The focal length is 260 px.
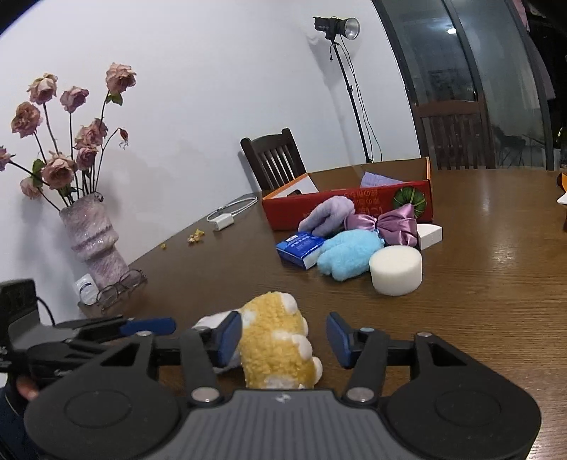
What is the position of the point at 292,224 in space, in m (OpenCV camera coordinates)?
(0.016, -0.061, 0.522)

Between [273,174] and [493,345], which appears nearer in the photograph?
[493,345]

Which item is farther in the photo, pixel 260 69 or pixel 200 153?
pixel 260 69

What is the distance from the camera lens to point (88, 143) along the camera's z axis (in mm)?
424

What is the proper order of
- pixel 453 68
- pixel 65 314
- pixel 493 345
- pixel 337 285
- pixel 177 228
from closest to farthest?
1. pixel 493 345
2. pixel 337 285
3. pixel 65 314
4. pixel 177 228
5. pixel 453 68

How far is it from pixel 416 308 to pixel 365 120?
1954 millimetres

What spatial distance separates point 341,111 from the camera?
73.08 inches

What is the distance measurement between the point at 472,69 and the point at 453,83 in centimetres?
22.3

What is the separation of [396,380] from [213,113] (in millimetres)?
1107

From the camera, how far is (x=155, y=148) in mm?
767

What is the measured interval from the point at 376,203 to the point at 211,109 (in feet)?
2.85

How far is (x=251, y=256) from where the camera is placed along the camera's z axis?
18.83 inches

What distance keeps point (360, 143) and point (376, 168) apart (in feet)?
5.14

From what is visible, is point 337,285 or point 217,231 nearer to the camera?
point 337,285

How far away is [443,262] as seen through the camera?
28.2cm

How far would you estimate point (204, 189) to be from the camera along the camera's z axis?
3.126 ft

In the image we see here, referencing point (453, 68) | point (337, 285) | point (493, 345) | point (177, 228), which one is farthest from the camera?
point (453, 68)

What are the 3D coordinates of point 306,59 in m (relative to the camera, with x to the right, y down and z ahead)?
(0.159, -1.441, 1.548)

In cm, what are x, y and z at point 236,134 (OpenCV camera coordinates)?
(-21.5, -53.3, 106.6)

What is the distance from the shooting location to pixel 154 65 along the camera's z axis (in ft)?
2.29

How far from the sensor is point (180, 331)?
324 mm

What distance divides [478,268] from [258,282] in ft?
0.98

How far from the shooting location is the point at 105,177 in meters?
0.64
